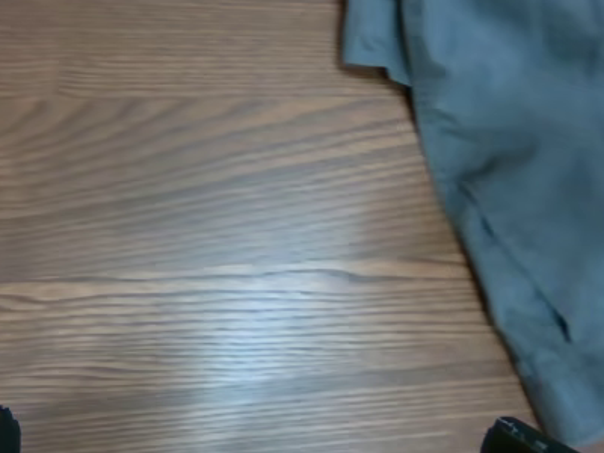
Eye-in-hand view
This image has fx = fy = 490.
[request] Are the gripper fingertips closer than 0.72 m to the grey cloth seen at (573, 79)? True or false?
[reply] True.
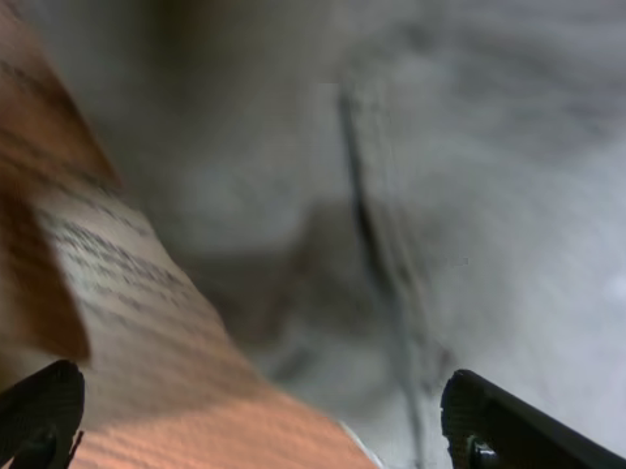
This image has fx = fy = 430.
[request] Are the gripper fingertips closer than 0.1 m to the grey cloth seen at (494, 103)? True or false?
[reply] True.
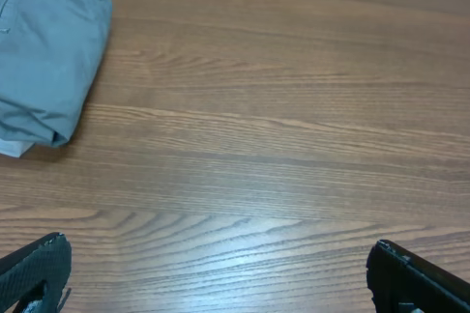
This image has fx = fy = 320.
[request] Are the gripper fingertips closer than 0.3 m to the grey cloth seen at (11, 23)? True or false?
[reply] False.
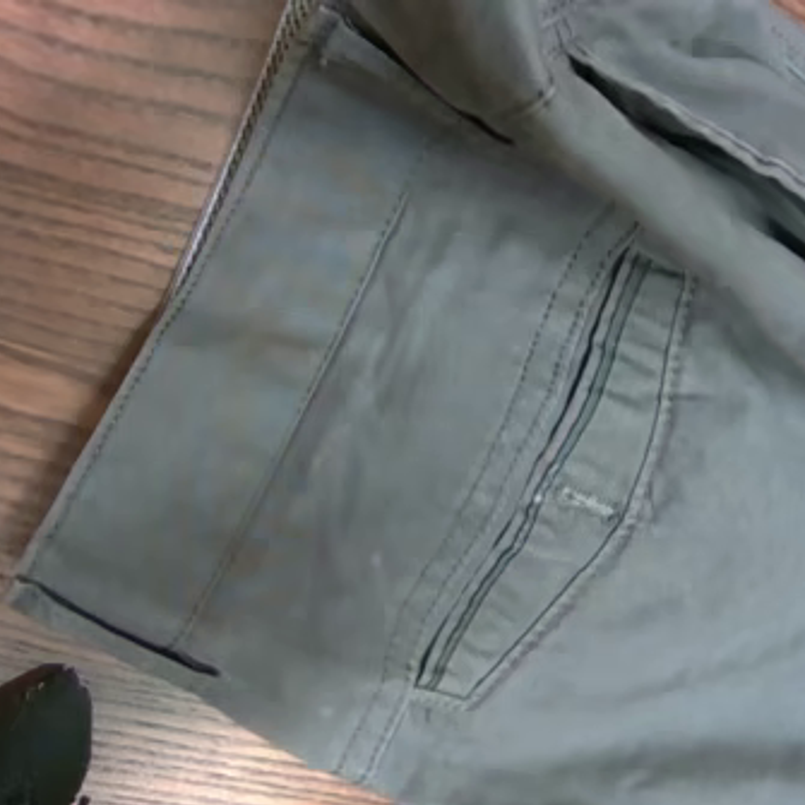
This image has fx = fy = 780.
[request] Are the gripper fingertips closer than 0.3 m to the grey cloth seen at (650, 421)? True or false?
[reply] True.
